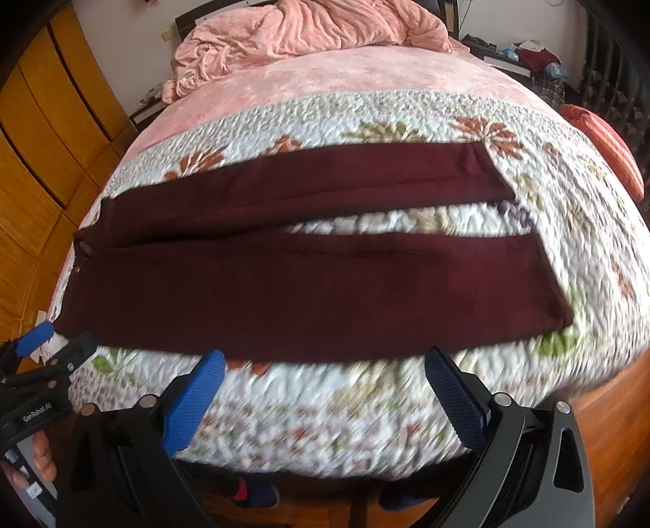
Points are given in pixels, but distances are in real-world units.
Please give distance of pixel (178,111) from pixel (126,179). 0.47 m
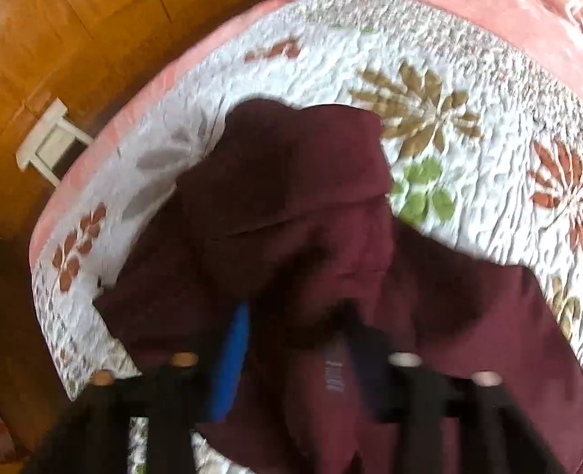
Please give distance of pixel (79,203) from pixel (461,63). 0.51 m
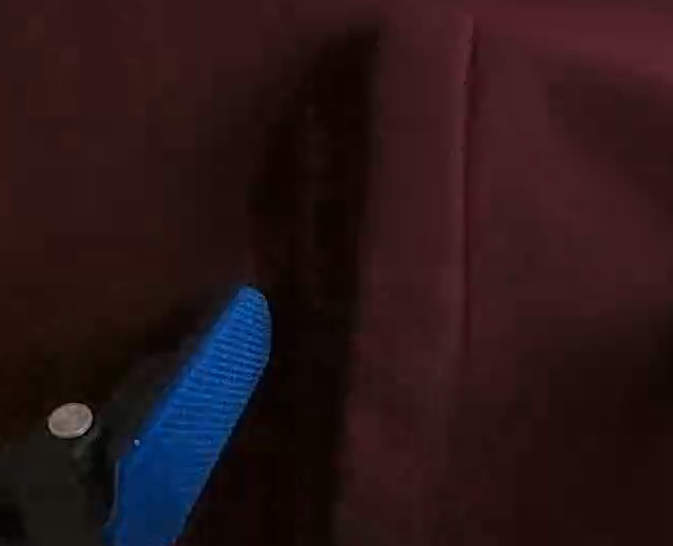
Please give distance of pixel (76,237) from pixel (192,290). 0.04 m
